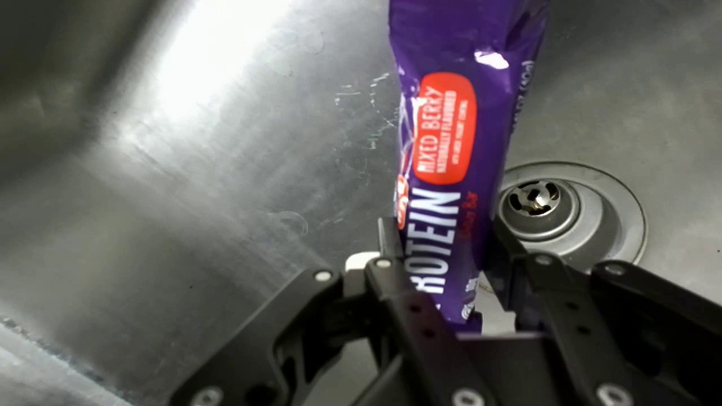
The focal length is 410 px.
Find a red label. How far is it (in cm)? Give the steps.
Position in the image: (444, 128)
Opposite edges: (440, 184), (449, 73)
Span in pixels = sqrt((449 - 440)**2 + (184 - 73)**2) = 111 px
Physical span ~ 3.5 cm
Distance from the camera = focal length * physical span / span in pixels = 410 * 3.5 / 111 = 12.9 cm
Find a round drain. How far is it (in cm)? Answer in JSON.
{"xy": [570, 210], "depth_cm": 27.7}
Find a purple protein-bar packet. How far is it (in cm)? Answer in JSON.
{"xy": [465, 41], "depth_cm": 11.3}
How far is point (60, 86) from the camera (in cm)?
23.4
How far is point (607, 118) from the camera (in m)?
0.213
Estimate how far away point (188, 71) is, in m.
0.238
